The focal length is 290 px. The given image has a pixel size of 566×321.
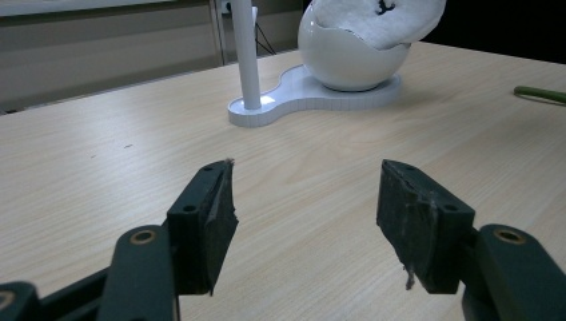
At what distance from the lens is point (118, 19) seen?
1396 millimetres

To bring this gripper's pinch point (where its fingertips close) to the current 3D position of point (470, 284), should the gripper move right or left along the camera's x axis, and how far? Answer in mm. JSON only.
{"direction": "right", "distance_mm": 33}

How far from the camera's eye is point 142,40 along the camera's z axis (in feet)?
4.896

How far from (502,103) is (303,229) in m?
0.317

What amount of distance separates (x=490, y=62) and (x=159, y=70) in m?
1.565

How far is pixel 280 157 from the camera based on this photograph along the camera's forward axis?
0.266 meters

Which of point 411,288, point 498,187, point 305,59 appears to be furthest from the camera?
point 305,59

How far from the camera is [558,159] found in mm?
246

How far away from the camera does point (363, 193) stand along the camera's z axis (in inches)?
8.63

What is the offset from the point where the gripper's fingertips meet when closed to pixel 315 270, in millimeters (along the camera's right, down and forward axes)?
(9, 56, 50)

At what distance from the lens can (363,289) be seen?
152 mm

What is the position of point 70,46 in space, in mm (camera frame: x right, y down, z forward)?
(-1002, -537, 1357)

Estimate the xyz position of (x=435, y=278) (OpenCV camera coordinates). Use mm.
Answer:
(40, 31, 74)

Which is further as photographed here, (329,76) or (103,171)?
(329,76)

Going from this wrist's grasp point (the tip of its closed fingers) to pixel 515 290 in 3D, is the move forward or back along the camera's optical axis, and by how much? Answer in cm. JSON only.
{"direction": "back", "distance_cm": 6.3}

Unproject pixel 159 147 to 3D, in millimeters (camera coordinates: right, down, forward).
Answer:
(-123, -12, 290)

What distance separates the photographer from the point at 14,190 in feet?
0.769

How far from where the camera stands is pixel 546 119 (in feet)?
1.009

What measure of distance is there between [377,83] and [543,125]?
0.573ft

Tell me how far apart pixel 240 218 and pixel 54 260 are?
0.115 m

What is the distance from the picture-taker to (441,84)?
0.403m

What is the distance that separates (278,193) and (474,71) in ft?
1.340

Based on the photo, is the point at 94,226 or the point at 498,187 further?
the point at 498,187

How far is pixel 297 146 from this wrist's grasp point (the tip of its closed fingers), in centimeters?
16.9

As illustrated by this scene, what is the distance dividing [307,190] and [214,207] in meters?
0.150

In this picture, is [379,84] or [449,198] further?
[379,84]

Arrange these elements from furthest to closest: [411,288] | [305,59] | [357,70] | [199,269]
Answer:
[305,59]
[357,70]
[411,288]
[199,269]
